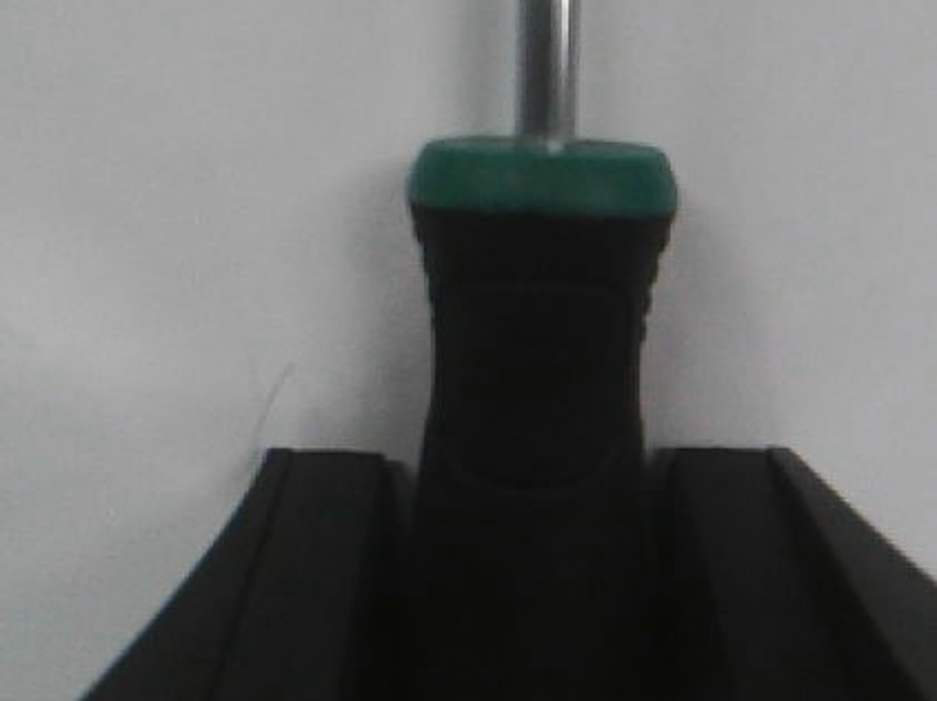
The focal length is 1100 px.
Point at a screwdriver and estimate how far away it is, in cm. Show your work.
Position in the image: (529, 699)
Opposite edges: (430, 275), (652, 281)
Size in the image = sqrt((652 - 430)**2 + (281 - 275)**2) = 222 px
Real size ~ 2.1 cm
Distance = focal length * real size / size in the image = 1100 * 2.1 / 222 = 10.4 cm
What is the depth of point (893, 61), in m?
0.120
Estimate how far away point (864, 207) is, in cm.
12.0
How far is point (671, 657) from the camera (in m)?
0.098
